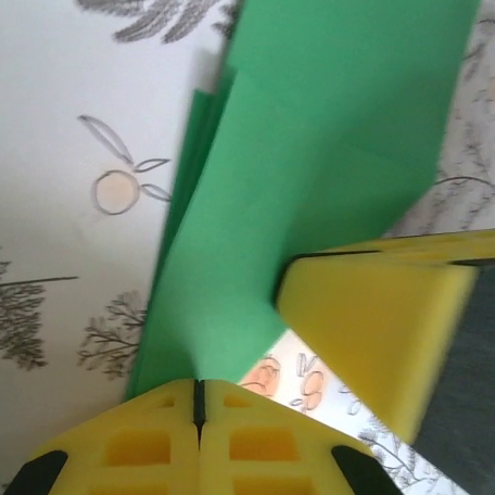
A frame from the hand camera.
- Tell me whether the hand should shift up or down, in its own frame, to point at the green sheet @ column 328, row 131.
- It's up.
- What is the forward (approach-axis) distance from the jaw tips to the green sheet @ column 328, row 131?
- Around 4 centimeters forward.
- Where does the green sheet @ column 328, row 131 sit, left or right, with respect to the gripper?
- It's right for the green sheet @ column 328, row 131.
